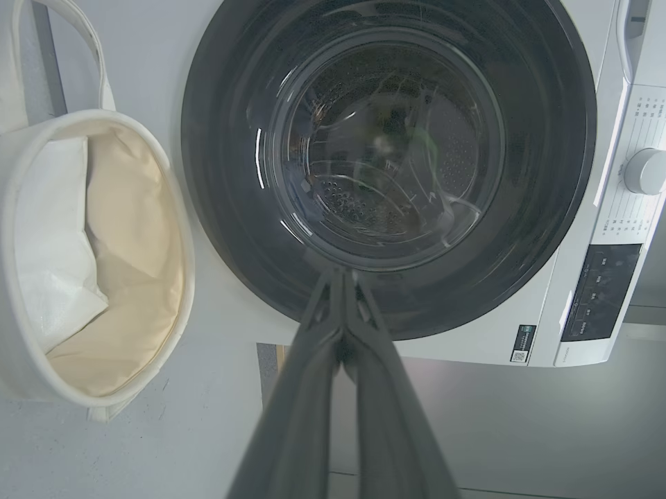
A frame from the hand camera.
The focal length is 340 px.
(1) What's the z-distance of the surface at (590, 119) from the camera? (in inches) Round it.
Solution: 13 inches
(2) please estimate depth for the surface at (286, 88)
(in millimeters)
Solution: 425 millimeters
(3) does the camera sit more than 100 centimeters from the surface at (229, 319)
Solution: Nope
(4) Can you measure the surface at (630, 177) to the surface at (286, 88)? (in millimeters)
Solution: 439 millimeters
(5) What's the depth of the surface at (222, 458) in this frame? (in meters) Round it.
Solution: 1.20 meters
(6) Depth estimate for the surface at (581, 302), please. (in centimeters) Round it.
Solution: 46 centimeters
